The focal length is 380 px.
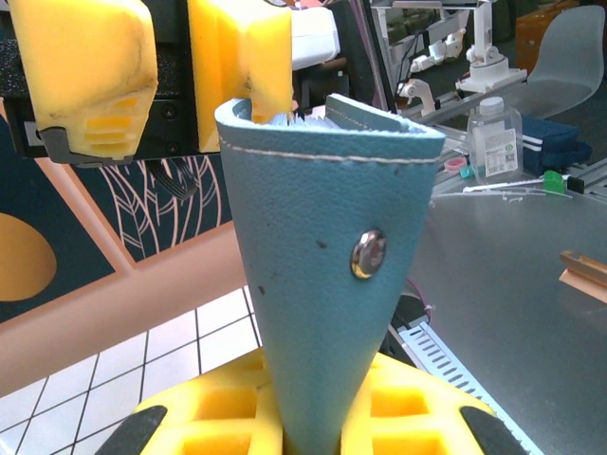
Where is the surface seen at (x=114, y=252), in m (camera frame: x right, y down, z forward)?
(-0.362, 0.044, 0.721)

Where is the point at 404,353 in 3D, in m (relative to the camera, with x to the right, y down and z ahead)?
(0.136, 0.163, 0.494)

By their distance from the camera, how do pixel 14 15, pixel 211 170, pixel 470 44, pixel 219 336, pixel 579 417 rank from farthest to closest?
pixel 470 44, pixel 211 170, pixel 219 336, pixel 579 417, pixel 14 15

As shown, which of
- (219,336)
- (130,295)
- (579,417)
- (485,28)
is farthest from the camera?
(485,28)

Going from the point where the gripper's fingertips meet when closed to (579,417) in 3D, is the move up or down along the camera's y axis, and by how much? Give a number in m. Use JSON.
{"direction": "down", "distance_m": 0.151}

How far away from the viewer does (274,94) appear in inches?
4.22

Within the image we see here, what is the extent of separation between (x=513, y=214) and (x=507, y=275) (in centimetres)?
16.3

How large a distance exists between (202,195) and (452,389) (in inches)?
27.48

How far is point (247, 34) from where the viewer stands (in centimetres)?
9.1

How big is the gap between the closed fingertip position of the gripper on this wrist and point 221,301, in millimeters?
663

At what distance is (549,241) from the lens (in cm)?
58.1

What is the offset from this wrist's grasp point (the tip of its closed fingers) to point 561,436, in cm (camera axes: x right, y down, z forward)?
(25.0, 16.6, 26.5)

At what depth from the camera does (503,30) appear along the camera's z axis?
11.708 feet

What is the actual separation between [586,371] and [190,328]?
58.9 cm

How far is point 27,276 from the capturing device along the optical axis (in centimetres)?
69.5

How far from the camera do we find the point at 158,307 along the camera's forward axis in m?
0.786

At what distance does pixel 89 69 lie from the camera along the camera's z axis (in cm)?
8.4

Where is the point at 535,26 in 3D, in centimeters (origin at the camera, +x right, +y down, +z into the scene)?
(199.9, -174.3, 317.7)

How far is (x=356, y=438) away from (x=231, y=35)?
3.70 inches

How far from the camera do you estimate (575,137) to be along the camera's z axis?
0.683 metres

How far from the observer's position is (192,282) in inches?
30.93

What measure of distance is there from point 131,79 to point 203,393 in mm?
68

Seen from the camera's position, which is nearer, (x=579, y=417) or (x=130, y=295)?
(x=579, y=417)

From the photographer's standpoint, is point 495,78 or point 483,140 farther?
point 495,78

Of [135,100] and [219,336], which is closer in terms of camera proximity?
[135,100]

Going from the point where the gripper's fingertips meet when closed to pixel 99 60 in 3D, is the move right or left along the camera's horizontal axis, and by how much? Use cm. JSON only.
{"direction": "left", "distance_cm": 4.6}

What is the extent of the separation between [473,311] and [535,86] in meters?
1.317
